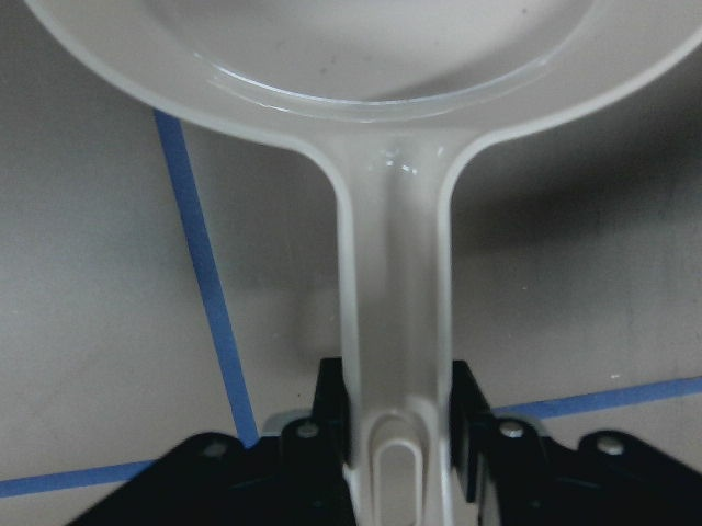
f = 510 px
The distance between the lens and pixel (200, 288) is 23.2 cm.
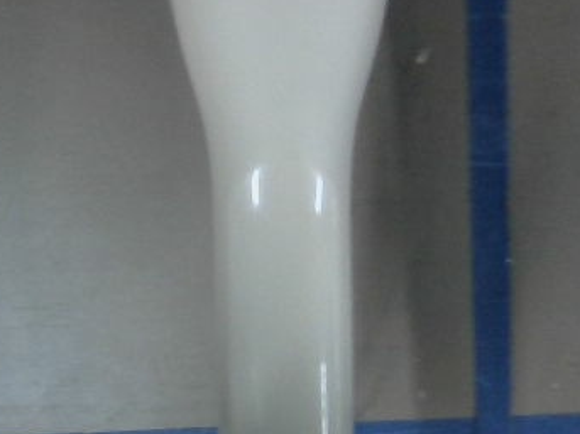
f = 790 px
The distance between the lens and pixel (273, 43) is 12.8 cm.
